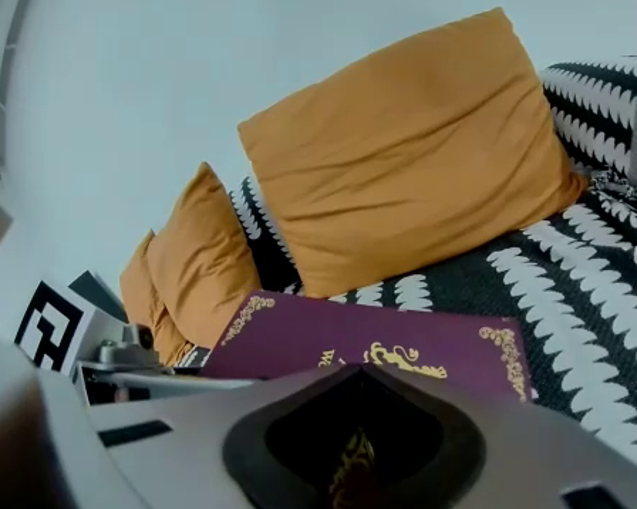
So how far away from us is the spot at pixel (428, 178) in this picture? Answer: It's roughly 0.245 m from the lens.
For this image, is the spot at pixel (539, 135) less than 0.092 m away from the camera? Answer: no
